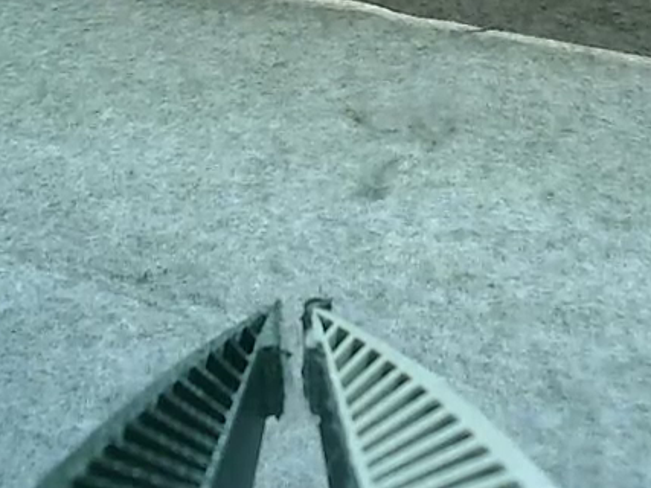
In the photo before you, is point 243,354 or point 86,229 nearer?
point 243,354

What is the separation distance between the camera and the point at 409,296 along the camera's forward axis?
236 mm

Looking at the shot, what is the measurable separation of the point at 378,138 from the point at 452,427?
0.677 ft

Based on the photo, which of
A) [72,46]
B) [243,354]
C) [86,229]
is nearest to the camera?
[243,354]

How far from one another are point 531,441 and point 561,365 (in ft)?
0.096

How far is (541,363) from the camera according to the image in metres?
0.220

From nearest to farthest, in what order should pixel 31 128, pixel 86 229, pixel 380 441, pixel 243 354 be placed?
pixel 380 441, pixel 243 354, pixel 86 229, pixel 31 128

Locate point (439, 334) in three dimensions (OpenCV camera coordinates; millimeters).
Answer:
(37, 30, 226)

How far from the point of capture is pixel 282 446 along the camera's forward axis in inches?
7.90

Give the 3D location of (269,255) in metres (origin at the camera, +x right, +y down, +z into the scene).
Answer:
(-0.020, 0.004, 0.247)

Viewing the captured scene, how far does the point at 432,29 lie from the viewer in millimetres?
346

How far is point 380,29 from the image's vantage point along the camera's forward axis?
0.346 m

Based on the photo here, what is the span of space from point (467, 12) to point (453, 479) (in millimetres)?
313

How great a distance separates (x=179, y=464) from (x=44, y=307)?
0.518 ft

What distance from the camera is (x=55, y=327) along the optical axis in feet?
0.744

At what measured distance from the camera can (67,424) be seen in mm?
205

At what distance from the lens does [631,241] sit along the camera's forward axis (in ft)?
0.832

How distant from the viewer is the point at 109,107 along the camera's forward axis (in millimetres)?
302

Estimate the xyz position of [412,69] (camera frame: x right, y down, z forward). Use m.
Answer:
(0.041, -0.083, 0.324)

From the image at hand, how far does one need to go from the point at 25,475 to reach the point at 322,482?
3.28 inches

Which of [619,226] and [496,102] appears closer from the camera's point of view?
[619,226]

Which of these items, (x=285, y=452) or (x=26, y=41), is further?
(x=26, y=41)
